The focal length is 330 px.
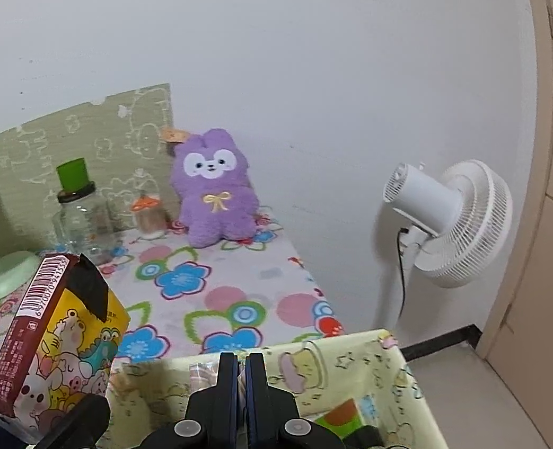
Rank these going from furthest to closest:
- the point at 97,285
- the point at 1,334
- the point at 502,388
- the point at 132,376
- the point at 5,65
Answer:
the point at 502,388 > the point at 5,65 > the point at 1,334 > the point at 132,376 > the point at 97,285

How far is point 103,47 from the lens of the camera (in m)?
0.495

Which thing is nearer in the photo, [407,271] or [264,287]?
[264,287]

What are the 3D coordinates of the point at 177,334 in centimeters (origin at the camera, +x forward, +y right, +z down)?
(35.3, -11.5, 12.7)

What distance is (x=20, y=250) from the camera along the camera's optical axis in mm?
582

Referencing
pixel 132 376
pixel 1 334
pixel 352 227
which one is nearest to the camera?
pixel 132 376

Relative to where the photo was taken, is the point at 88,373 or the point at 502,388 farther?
the point at 502,388

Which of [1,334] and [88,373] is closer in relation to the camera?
[88,373]

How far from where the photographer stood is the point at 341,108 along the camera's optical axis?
0.671 metres

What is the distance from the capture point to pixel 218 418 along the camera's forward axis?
0.073 metres

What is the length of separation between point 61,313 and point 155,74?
57.5cm

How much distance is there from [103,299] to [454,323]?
1.314 meters

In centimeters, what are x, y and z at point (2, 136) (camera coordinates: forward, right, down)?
(48.6, -54.9, -21.6)

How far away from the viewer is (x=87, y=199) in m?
0.474

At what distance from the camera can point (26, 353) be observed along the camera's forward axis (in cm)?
7.8

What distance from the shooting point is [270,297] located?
0.412 m

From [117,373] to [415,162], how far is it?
0.789 meters

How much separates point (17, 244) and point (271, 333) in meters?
0.632

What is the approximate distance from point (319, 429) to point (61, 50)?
702 mm

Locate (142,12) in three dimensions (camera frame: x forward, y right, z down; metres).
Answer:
(0.490, -0.231, -0.418)

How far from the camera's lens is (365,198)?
2.537ft

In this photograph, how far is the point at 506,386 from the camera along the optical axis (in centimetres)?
96.5

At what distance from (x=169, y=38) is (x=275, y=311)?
1.719 ft
